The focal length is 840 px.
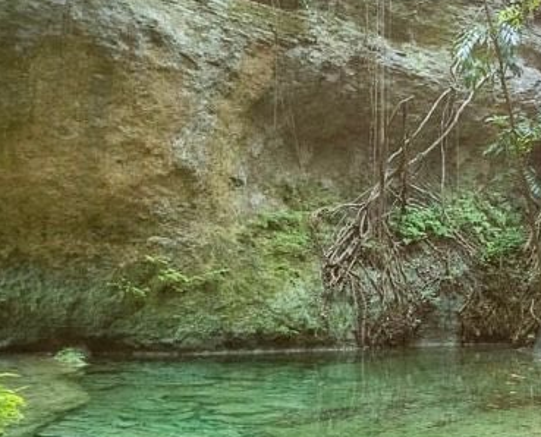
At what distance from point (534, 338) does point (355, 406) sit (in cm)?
559

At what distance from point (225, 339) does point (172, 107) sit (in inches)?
115

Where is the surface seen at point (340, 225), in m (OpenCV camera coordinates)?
(0.95, 0.10, 11.73)

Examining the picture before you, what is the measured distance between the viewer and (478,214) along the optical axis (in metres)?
12.4

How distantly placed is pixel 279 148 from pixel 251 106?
31.2 inches

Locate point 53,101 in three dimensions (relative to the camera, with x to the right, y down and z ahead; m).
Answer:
(-2.50, -1.34, 9.70)

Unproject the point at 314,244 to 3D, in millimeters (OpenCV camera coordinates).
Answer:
(579, 350, 11379)

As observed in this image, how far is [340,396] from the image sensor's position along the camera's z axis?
267 inches

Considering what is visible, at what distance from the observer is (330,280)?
10.9 m

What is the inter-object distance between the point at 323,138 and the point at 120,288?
4097 mm

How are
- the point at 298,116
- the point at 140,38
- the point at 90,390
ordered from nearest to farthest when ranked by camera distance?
the point at 90,390, the point at 140,38, the point at 298,116

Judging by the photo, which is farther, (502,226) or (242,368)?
(502,226)

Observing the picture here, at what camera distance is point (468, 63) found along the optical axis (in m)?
11.8

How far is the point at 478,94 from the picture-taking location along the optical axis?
12951 mm

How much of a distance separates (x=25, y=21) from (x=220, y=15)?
9.06 ft

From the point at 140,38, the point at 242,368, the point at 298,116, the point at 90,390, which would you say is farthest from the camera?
the point at 298,116

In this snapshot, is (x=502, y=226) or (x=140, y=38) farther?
(x=502, y=226)

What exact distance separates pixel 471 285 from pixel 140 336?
4658 millimetres

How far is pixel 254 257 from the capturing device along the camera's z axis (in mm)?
10825

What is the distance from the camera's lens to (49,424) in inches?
212

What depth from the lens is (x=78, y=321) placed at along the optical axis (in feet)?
32.0

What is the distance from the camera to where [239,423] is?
565 centimetres

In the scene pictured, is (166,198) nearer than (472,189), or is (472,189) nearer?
(166,198)
